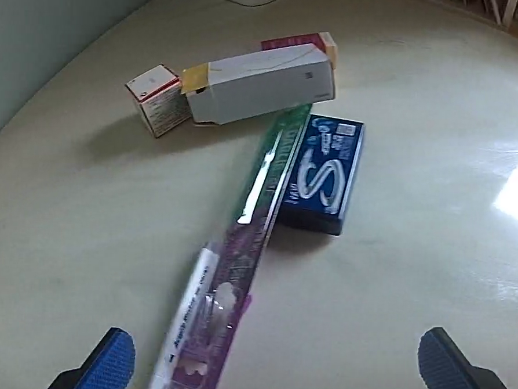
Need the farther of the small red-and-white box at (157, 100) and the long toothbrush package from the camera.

The small red-and-white box

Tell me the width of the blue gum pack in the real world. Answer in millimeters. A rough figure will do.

41 mm

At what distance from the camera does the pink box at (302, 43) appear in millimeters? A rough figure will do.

292 mm

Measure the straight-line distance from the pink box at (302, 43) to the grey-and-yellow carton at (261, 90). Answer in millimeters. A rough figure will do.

84 mm

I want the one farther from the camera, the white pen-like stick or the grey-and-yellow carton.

The grey-and-yellow carton

